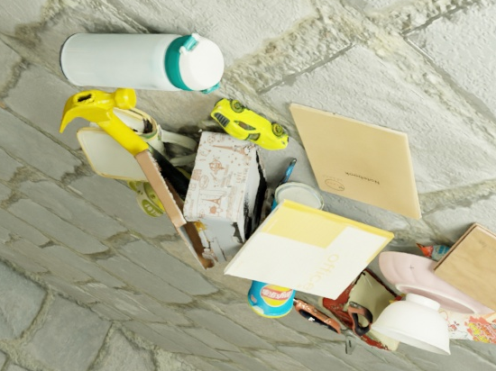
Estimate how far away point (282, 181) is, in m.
1.174
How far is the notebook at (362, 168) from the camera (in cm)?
102.6
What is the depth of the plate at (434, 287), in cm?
118.6
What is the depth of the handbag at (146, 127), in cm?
123.9
